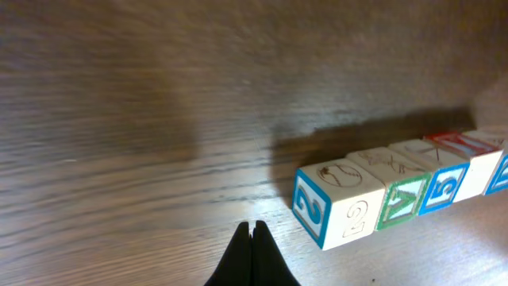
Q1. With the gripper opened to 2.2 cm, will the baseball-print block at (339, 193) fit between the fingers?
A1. No.

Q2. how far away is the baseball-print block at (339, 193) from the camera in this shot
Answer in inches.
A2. 4.2

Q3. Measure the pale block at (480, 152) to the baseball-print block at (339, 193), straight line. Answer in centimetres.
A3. 9.5

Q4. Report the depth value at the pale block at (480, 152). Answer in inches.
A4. 5.5

